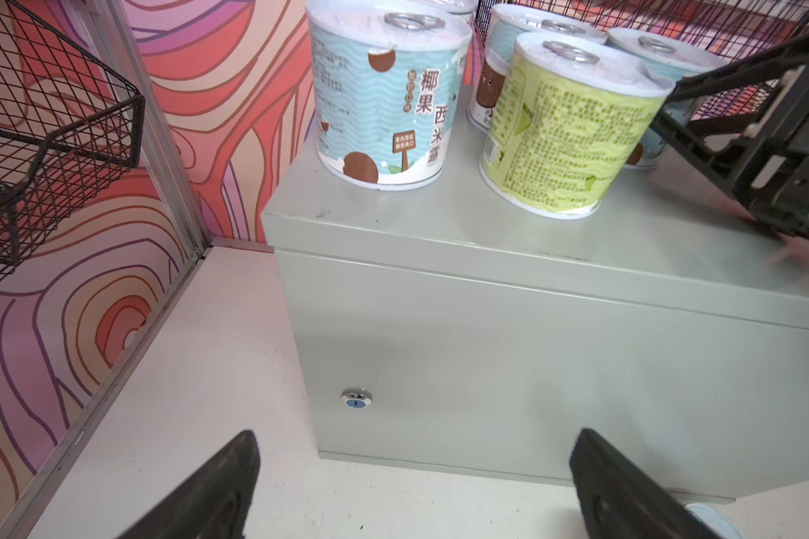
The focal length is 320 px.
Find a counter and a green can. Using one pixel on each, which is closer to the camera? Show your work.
Counter: pixel (499, 334), depth ≈ 19.4 cm
Green can: pixel (564, 134), depth ≈ 14.4 cm
Compare the depths: 14.4 < 19.4
Answer: green can
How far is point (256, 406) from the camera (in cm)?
42.1
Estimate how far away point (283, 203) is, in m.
0.149
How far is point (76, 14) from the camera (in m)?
0.363
